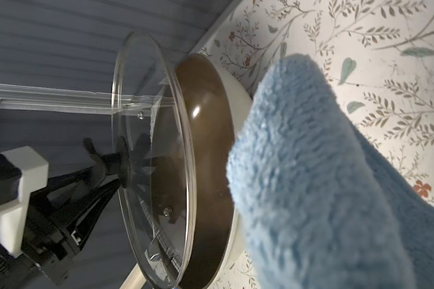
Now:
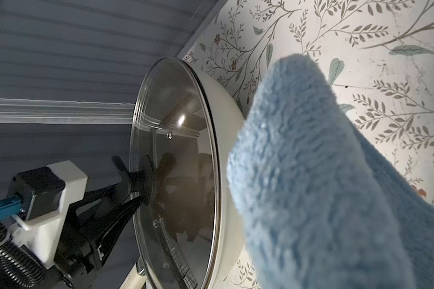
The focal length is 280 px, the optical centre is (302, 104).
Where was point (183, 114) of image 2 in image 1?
[197, 107]
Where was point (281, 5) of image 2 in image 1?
[297, 5]
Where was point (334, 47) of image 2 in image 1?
[347, 47]
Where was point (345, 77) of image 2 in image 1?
[356, 75]
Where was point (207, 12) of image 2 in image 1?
[222, 10]
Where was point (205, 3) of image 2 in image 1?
[221, 1]
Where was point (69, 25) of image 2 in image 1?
[91, 18]
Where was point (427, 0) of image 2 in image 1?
out of view
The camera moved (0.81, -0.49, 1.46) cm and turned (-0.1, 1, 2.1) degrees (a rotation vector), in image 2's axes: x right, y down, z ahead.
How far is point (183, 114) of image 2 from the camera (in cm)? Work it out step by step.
Same point in image 1: (197, 107)
Lens distortion: small
Without the rotation = (197, 107) rotated by (0.1, -1, -2.1) degrees = (192, 110)
Parallax in x = 192 - 183 = 9 px, too small to triangulate
Depth ≈ 45.0 cm
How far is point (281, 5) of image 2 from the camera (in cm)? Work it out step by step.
Same point in image 1: (297, 5)
Lens distortion: small, but non-square pixels can throw off triangulation
Depth ≈ 36.2 cm
